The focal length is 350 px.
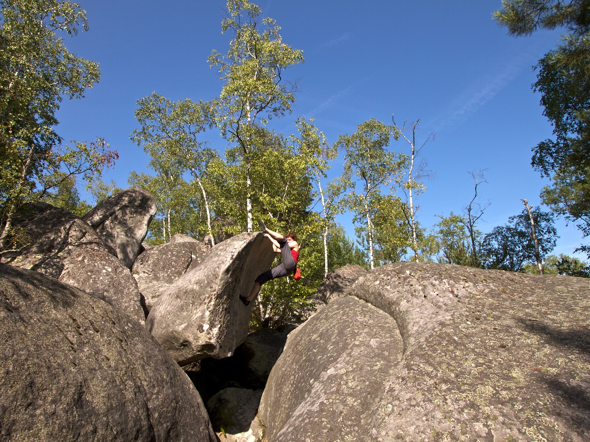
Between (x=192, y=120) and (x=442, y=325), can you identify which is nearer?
(x=442, y=325)

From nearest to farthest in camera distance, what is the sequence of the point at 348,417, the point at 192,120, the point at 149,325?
the point at 348,417
the point at 149,325
the point at 192,120

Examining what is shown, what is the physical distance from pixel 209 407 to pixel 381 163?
82.6ft

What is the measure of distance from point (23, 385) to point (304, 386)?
13.5ft

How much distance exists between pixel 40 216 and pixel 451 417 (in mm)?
15169

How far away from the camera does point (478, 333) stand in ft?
16.8

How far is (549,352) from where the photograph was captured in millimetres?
4473

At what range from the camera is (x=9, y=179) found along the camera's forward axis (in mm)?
13108

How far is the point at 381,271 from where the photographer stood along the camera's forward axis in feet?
24.5

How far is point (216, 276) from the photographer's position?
324 inches

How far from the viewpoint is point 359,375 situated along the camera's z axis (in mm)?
5353

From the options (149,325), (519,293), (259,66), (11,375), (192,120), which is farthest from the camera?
(192,120)

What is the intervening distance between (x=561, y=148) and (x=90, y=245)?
102ft

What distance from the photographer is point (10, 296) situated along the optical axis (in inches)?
178

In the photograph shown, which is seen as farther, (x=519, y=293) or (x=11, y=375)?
(x=519, y=293)

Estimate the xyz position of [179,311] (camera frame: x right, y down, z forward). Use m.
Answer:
(-2.71, 2.13, 8.27)

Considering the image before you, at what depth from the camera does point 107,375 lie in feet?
15.7

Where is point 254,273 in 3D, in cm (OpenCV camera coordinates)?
(-120, 156, 1032)

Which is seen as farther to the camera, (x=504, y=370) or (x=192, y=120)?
(x=192, y=120)

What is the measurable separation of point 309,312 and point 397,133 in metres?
18.1

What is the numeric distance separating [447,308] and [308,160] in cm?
1351

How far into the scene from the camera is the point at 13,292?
4605 millimetres

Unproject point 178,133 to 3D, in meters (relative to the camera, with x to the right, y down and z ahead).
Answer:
(-9.44, -7.13, 28.58)
